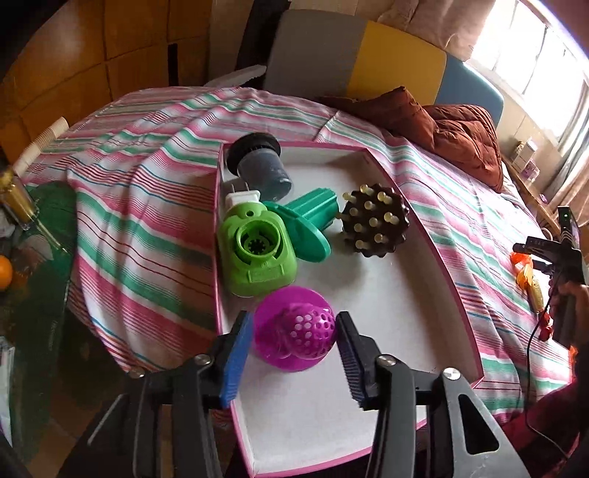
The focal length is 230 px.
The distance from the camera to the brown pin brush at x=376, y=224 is 0.165 meters.
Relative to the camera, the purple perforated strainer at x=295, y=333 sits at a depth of 0.108 meters.
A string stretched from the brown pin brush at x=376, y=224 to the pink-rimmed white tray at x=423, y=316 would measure 0.095 meters.
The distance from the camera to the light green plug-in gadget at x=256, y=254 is 0.146 meters.
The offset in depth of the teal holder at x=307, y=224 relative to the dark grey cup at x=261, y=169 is -0.029 meters.
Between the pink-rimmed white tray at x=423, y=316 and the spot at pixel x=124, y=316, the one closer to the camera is the spot at pixel x=124, y=316.
